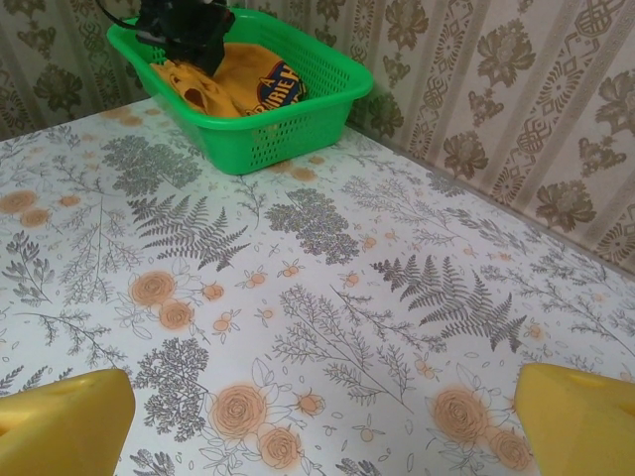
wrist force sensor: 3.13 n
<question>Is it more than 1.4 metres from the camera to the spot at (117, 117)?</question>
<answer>Nope.</answer>
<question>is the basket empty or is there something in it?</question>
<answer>it has some cloth in it.</answer>
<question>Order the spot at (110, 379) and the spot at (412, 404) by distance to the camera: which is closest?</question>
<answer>The spot at (110, 379).</answer>
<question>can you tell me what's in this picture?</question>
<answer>a green plastic basket holding orange and dark fabric sits on a white surface printed with flowers and leaves, next to a patterned wall, with two yellow gripper fingers at the bottom edges.</answer>
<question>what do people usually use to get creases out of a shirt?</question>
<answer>an iron</answer>
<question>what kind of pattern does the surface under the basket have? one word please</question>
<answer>floral</answer>
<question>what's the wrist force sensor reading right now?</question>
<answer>the wrist force sensor reads 3.13 n.</answer>
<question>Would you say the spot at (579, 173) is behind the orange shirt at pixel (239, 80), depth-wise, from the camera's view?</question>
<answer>Nope.</answer>
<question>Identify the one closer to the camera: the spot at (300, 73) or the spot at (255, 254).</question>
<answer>The spot at (255, 254).</answer>
